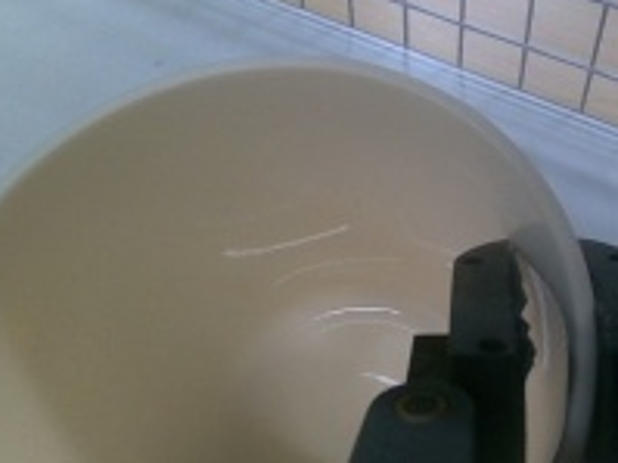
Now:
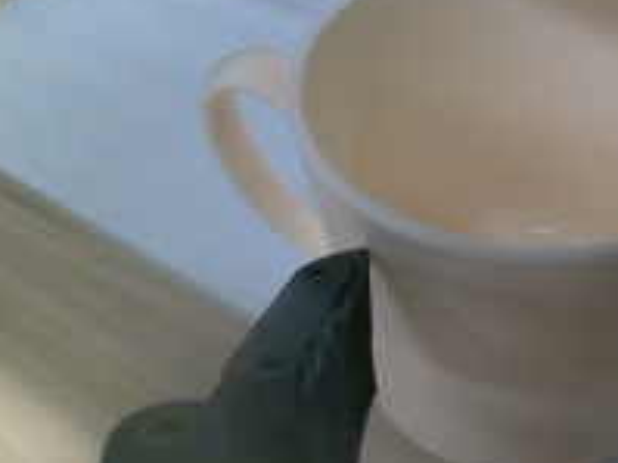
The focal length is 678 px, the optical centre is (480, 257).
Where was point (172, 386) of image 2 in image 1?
hidden
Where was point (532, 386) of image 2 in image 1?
hidden
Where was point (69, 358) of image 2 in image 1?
out of view
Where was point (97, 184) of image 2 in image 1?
out of view
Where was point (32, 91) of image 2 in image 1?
out of view
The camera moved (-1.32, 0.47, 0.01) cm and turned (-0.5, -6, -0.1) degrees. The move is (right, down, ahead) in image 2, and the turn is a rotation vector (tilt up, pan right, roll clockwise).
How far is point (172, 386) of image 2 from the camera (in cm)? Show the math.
Match in image 1: hidden, so can't triangulate
Depth by eye ~ 20.0 cm
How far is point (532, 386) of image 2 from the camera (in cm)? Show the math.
Match in image 1: hidden, so can't triangulate
Depth by eye ~ 11.2 cm
